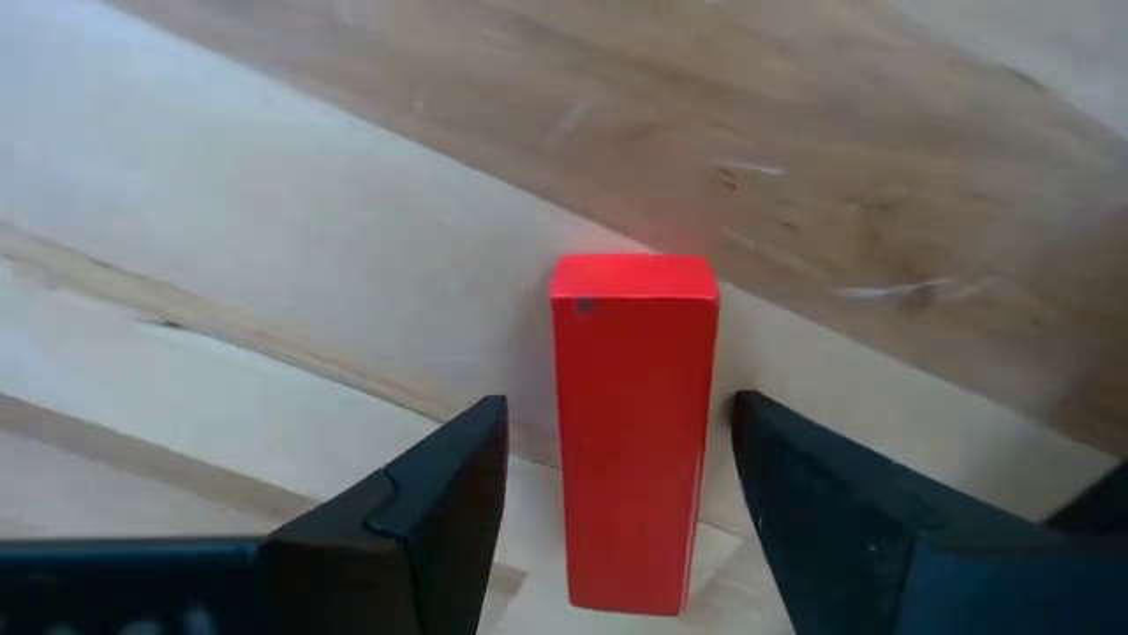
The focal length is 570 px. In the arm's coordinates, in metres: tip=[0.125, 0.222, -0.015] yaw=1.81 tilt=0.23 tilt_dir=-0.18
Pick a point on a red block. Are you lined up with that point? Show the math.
Red block: pixel (637, 440)
Going straight down, the gripper lands at: (630, 414)
Offset right in the image ≈ 0.001 m
Offset up in the image ≈ 0.009 m (as if seen from straight overhead; perspective puts the point's pixel below the landing spot)
Image right, in the arm's axes = (cos(yaw), sin(yaw)) = (cos(1.81), sin(1.81)) = (-0.237, 0.972)
Image up, in the arm's axes = (-sin(yaw), cos(yaw)) = (-0.972, -0.237)
Move = offset right × image right + offset up × image up = 0.001 × (-0.237, 0.972) + 0.009 × (-0.972, -0.237) = (-0.009, -0.001) m
Target = tip + move = (0.125, 0.222) + (-0.009, -0.001) = (0.116, 0.221) m
Length of the move = √((-0.009)² + (-0.001)²) = 0.009 m
Lined up (within 0.02 m)? 0.009 < 0.02, so yes
